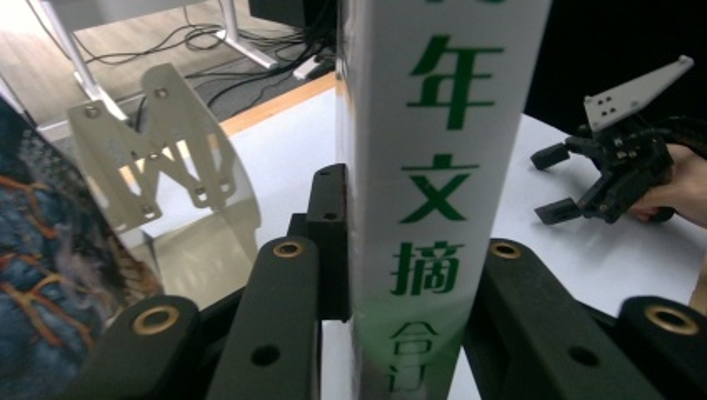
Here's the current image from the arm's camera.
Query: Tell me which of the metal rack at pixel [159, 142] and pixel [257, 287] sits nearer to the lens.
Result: pixel [257, 287]
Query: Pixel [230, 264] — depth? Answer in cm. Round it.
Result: 34 cm
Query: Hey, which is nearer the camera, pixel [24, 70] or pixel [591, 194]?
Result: pixel [591, 194]
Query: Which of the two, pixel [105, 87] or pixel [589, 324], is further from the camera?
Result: pixel [105, 87]
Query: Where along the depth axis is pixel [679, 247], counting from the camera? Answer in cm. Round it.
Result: 39 cm
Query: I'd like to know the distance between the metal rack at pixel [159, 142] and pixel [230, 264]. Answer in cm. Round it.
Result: 13 cm
